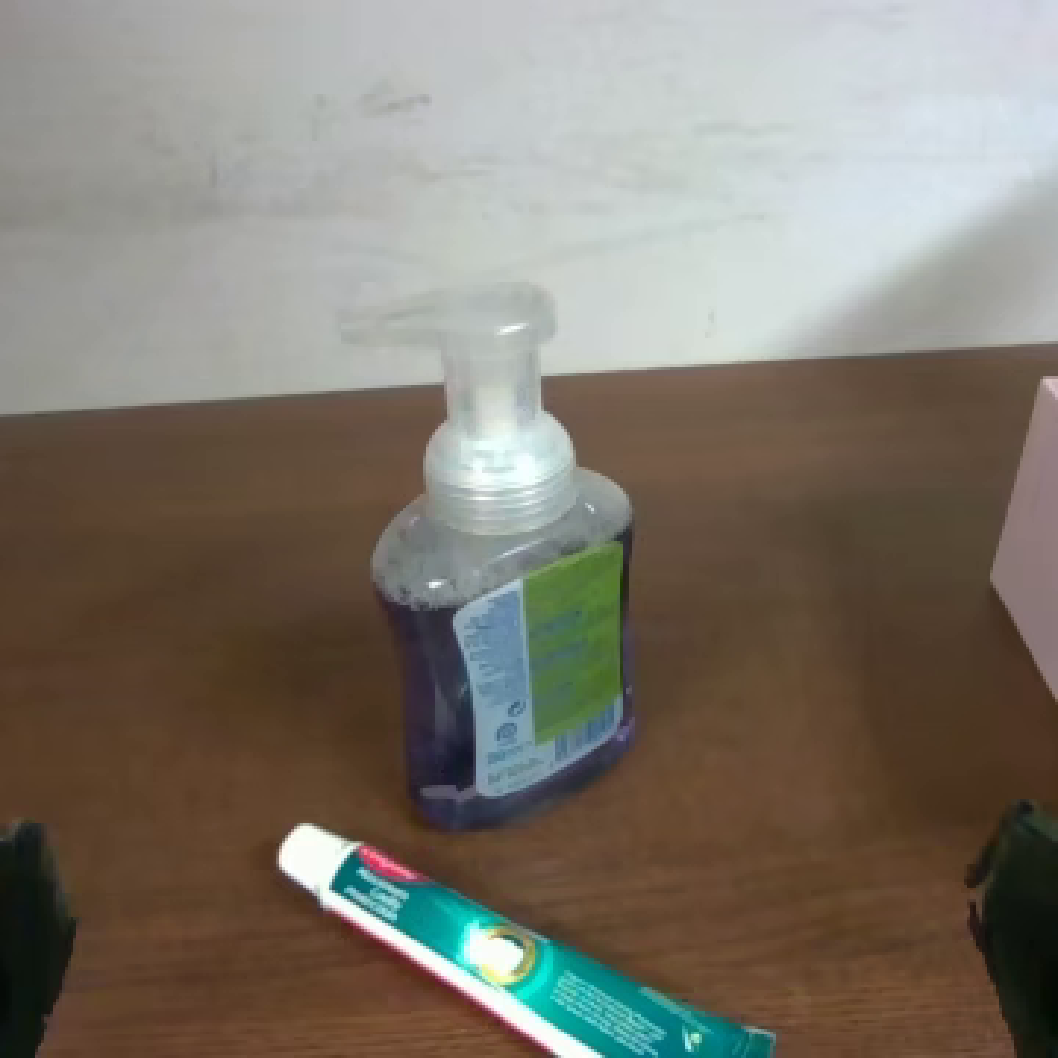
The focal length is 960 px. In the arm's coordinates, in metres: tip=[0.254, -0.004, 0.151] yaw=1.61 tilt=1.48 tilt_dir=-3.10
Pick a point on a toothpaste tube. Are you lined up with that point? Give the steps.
Toothpaste tube: pixel (565, 1000)
Spot straight below the gripper: below the image
Error right in the image ≈ 0.002 m
Error up in the image ≈ 0.079 m
Image right, in the arm's axes = (cos(yaw), sin(yaw)) = (cos(1.61), sin(1.61)) = (-0.039, 0.999)
Image up, in the arm's axes = (-sin(yaw), cos(yaw)) = (-0.999, -0.039)
Move = error right · image right + error up · image up = 0.002 · (-0.039, 0.999) + 0.079 · (-0.999, -0.039) = (-0.079, -0.001) m
Target = tip + move = (0.254, -0.004) + (-0.079, -0.001) = (0.175, -0.005) m
Distance to move = √((-0.079)² + (-0.001)²) = 0.079 m
Lined up (within 0.02 m)? 0.079 ≥ 0.02, so no
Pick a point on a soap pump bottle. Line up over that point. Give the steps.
Soap pump bottle: pixel (506, 548)
Spot straight below the gripper: below the image
Error right in the image ≈ -0.009 m
Error up in the image ≈ 0.151 m
Image right, in the arm's axes = (cos(yaw), sin(yaw)) = (cos(1.61), sin(1.61)) = (-0.039, 0.999)
Image up, in the arm's axes = (-sin(yaw), cos(yaw)) = (-0.999, -0.039)
Move = error right · image right + error up · image up = -0.009 · (-0.039, 0.999) + 0.151 · (-0.999, -0.039) = (-0.150, -0.015) m
Target = tip + move = (0.254, -0.004) + (-0.150, -0.015) = (0.104, -0.019) m
Distance to move = √((-0.150)² + (-0.015)²) = 0.151 m
Lined up before the move (within 0.02 m)? 0.151 ≥ 0.02, so no
